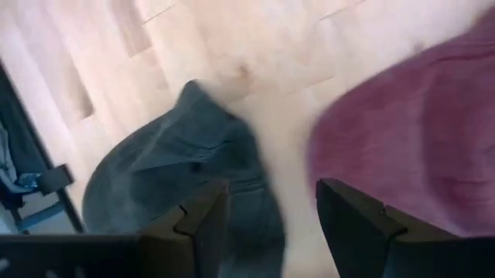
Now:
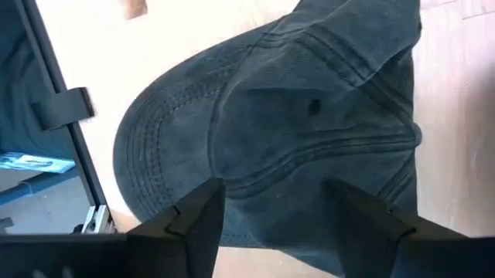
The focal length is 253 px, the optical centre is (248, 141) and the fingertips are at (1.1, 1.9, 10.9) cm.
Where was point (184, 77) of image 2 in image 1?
[118, 155]
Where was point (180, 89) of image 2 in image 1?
[116, 164]
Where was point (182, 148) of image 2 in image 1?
[118, 204]
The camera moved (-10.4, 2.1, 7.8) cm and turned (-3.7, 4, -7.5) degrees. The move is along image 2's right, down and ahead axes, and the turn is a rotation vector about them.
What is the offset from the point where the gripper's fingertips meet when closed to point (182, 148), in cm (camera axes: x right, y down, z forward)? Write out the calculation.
Same point in image 1: (118, 204)
Lens distortion: small
With the camera's turn undone = (118, 204) rotated by (3.7, -4, 7.5) degrees = (90, 170)
Disparity in x = 90 - 182 = -92 px
Pixels from centre = 90 - 248 = -158 px
Depth = (focal length × move right - pixels from centre × move ahead) / disparity = (253 × (-10.4) - (-158) × 7.8) / (-92) = (-2631.2 - (-1232.4)) / (-92) = -1398.8 / (-92) = 15.2 cm
Right of the camera = (x - centre x) × depth / focal length = (182 - 248) × 15.2 / 253 = -4.0 cm
Down from the camera = (y - centre y) × depth / focal length = (148 - 141) × 15.2 / 253 = 0.4 cm
From the fingertips = (right, down, depth) - fingertips = (-4.0, 0.4, 15.2) - (1.1, 1.9, 10.9) = (-5.1, -1.5, 4.3) cm
Would closing now pinch that exact spot? no
